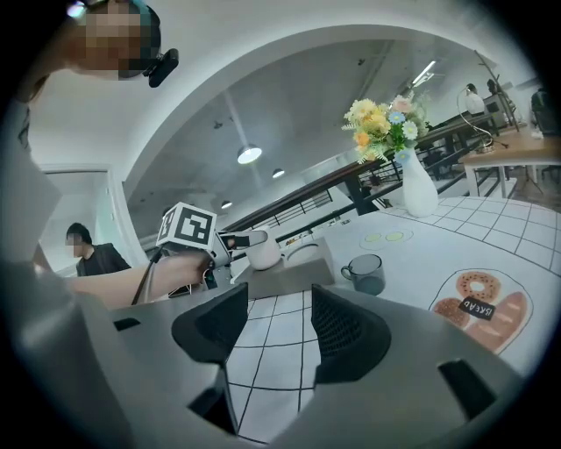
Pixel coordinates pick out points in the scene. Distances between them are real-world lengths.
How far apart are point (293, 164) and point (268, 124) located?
221.9 centimetres

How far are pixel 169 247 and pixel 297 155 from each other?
5614 mm

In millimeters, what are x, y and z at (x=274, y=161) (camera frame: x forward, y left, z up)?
(5166, 258, 2448)

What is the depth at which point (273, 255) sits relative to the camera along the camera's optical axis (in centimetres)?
30.7

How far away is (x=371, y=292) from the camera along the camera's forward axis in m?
0.171

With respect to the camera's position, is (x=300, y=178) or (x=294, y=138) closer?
(x=294, y=138)

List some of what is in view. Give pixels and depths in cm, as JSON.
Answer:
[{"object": "cup", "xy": [261, 250], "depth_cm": 29.9}]

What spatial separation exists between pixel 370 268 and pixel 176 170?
14.241 ft

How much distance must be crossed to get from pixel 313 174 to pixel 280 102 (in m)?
3.426

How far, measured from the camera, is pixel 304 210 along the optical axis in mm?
5988

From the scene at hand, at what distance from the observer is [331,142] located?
4.677 m

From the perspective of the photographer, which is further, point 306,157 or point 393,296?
point 306,157

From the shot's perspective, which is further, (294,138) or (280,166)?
(280,166)

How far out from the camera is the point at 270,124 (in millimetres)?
3258

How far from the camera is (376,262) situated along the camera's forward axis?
17.9cm

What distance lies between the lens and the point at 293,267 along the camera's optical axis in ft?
0.842

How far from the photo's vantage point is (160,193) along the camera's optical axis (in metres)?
3.250

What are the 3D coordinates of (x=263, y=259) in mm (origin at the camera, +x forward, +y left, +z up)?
(301, 41, -87)
